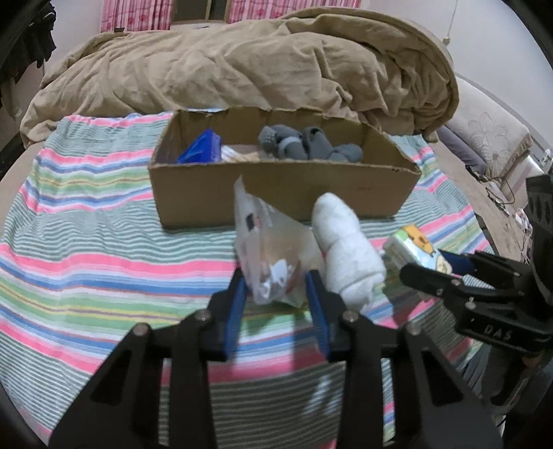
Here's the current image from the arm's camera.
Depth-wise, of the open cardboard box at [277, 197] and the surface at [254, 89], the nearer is the open cardboard box at [277, 197].
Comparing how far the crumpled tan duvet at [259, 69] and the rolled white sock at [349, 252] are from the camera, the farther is the crumpled tan duvet.
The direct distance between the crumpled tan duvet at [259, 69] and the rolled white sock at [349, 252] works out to 0.352 metres.
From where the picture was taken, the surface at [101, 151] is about 0.216 metres away.
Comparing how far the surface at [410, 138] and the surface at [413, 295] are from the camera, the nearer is the surface at [413, 295].
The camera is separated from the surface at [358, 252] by 0.122 metres.
